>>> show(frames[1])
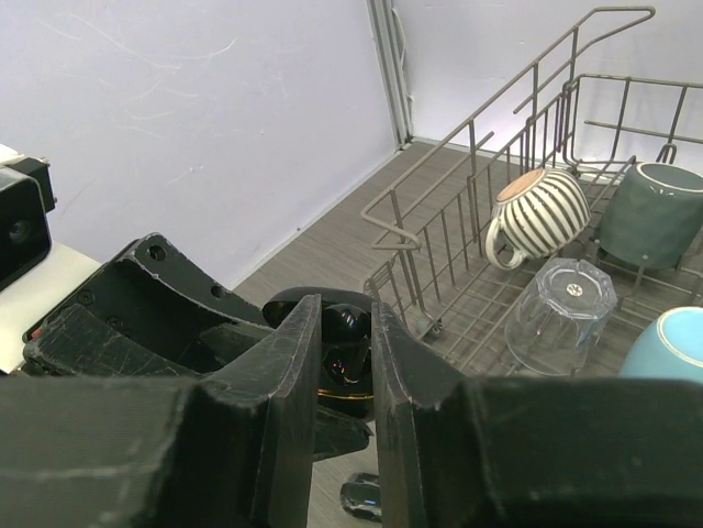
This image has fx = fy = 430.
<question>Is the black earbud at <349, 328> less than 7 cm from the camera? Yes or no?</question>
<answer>no</answer>
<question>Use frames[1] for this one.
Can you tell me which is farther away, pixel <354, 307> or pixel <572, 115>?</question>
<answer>pixel <572, 115></answer>
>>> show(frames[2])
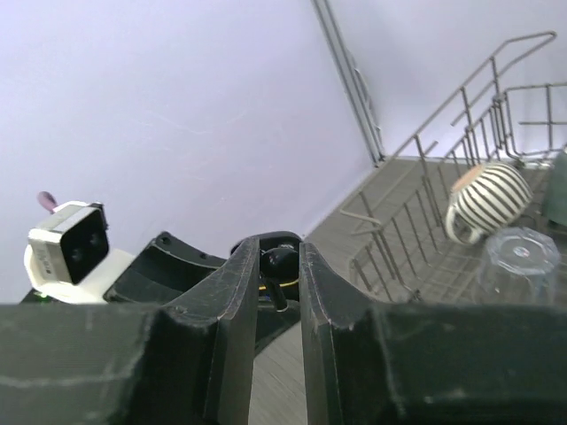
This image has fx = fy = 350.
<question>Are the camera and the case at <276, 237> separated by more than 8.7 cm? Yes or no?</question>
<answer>yes</answer>
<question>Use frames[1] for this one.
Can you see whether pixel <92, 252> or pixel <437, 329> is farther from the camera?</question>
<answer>pixel <92, 252></answer>
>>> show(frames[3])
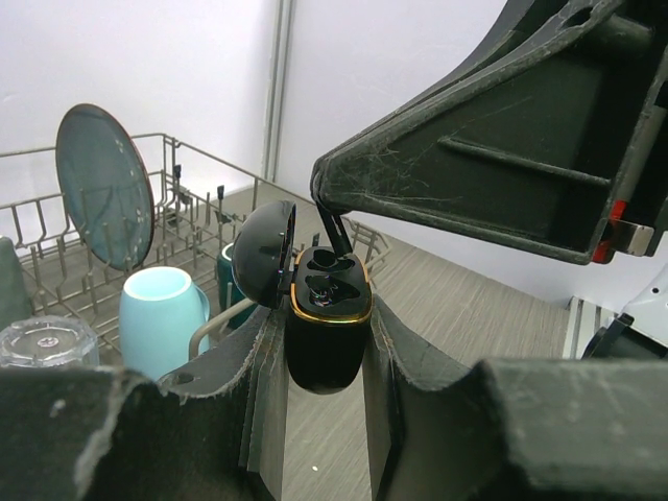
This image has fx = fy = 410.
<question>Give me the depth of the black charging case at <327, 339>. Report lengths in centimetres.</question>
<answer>11.0 cm</answer>
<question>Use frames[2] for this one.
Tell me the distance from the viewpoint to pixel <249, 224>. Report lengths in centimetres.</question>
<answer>78.4 cm</answer>
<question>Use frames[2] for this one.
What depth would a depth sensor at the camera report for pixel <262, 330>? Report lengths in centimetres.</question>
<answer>22.5 cm</answer>
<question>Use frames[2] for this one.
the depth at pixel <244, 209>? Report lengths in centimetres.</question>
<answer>76.9 cm</answer>
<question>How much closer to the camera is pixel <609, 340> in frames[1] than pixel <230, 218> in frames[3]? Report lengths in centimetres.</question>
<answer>18.3 cm</answer>
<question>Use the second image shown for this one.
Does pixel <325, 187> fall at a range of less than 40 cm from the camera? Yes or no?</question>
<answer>no</answer>
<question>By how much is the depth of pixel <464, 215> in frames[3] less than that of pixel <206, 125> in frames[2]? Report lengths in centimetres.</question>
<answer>56.6 cm</answer>
